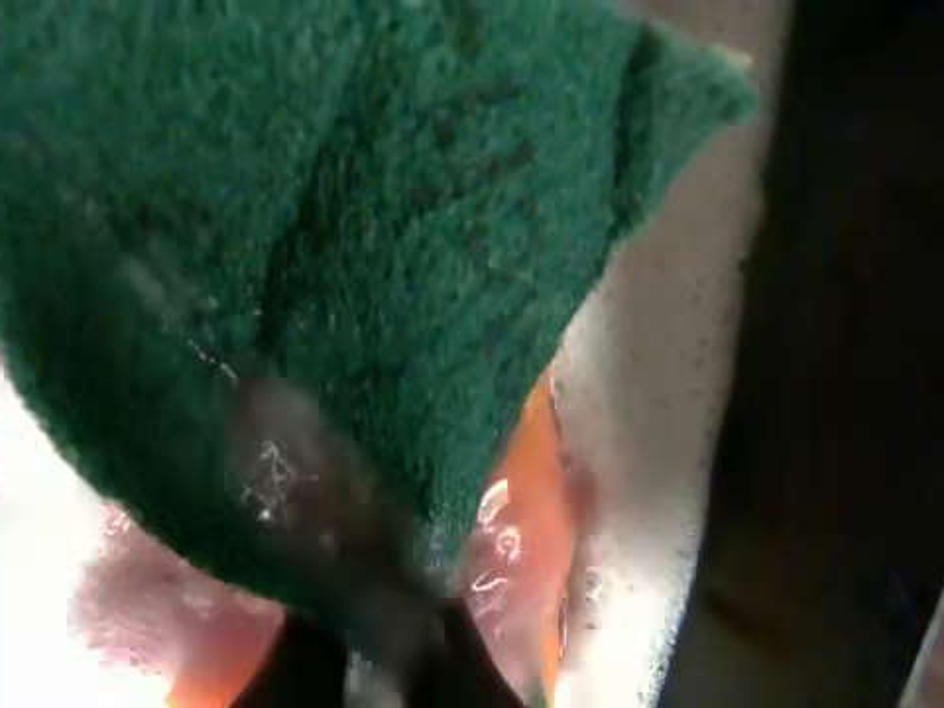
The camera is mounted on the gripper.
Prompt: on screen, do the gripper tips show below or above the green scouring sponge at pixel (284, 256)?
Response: The gripper tips appear below the green scouring sponge at pixel (284, 256) in the image.

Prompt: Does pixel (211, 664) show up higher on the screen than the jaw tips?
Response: No.

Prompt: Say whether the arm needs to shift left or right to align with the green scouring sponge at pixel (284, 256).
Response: Left, that's it.

